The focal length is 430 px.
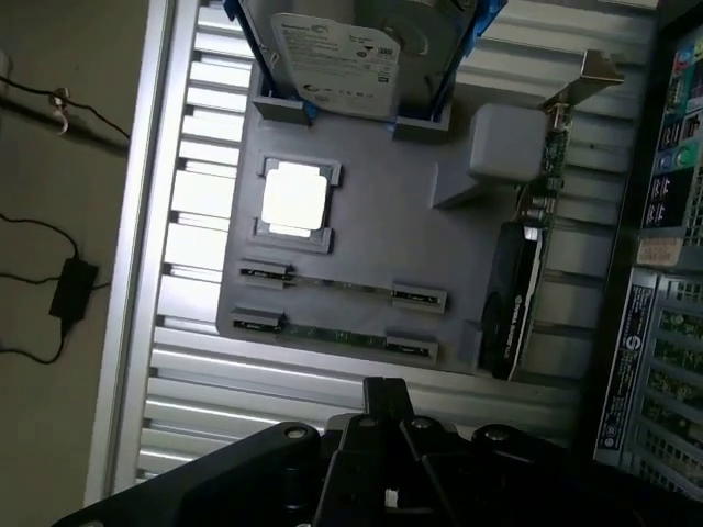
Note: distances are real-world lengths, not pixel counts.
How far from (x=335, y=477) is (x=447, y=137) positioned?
0.271 metres

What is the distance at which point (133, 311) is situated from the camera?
0.333 meters

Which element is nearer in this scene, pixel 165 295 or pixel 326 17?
pixel 326 17

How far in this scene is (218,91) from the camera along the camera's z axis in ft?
1.043

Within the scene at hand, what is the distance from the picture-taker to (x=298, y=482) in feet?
0.317

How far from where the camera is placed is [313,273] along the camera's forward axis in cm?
31.3

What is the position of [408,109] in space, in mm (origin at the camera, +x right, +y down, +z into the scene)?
(37, -102, 276)

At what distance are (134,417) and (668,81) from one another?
45.5cm

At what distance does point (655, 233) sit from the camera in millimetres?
284

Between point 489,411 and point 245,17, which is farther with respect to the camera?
point 489,411

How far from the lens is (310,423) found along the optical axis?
0.326 metres

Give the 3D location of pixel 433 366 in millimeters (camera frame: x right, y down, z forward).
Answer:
(61, 72, 320)

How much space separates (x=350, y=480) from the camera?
3.13 inches

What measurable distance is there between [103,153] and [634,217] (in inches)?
49.75

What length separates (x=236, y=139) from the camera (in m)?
0.318

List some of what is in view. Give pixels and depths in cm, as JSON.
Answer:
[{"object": "ram", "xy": [333, 333], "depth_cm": 31.6}]

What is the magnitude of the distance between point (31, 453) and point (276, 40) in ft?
4.885

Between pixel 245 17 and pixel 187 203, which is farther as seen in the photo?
pixel 187 203
